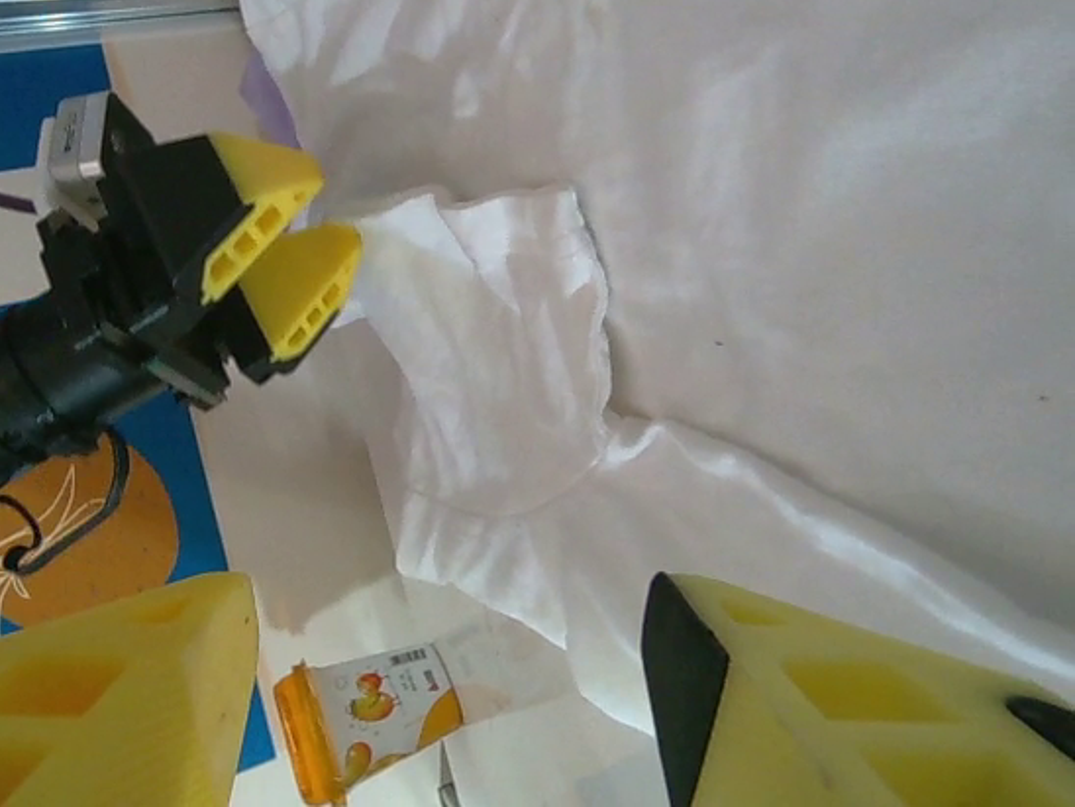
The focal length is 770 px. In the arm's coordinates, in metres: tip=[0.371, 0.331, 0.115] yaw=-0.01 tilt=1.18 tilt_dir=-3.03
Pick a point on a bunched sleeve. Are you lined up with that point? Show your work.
Bunched sleeve: at (497, 336)
Going straight down, the gripper lands at: (1011, 416)
Error right in the picture ≈ -0.183 m
Error up in the picture ≈ -0.095 m, ignoring height (the point only appears above the landing spot because of the viewpoint)
Picture right, in the arm's axes = (cos(yaw), sin(yaw)) = (cos(-0.01), sin(-0.01)) = (1.000, -0.010)
Picture up, in the arm's axes = (-sin(yaw), cos(yaw)) = (0.010, 1.000)
Move = error right × picture right + error up × picture up = -0.183 × (1.000, -0.010) + (-0.095) × (0.010, 1.000) = (-0.184, -0.093) m
Target = tip + move = (0.371, 0.331) + (-0.184, -0.093) = (0.187, 0.238) m
Distance to move = √((-0.184)² + (-0.093)²) = 0.206 m
Lined up (within 0.02 m)? 0.206 ≥ 0.02, so no
